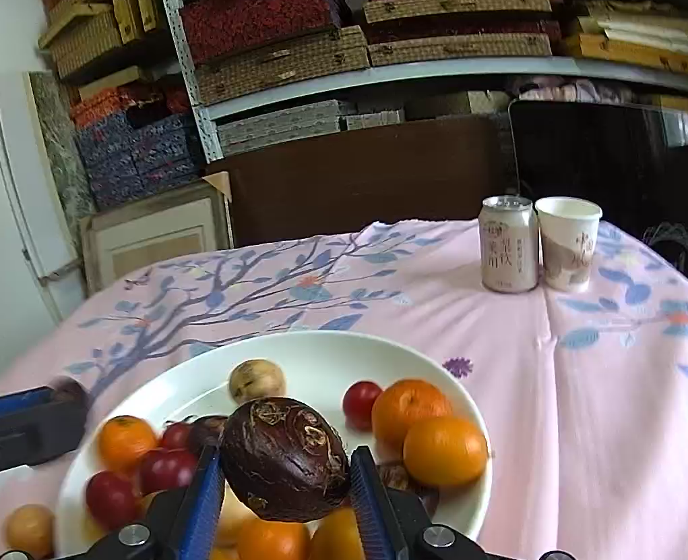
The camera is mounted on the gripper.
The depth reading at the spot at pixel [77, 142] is 1.40 m.
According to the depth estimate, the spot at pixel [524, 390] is 0.27 m from the camera.
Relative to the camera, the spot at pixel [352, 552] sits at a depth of 0.15 m.
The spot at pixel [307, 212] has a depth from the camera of 1.26 m.
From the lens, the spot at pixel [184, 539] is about 0.07 m away.
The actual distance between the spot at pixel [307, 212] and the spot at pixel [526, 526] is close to 1.16 m.
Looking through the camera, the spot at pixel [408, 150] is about 1.15 m away.
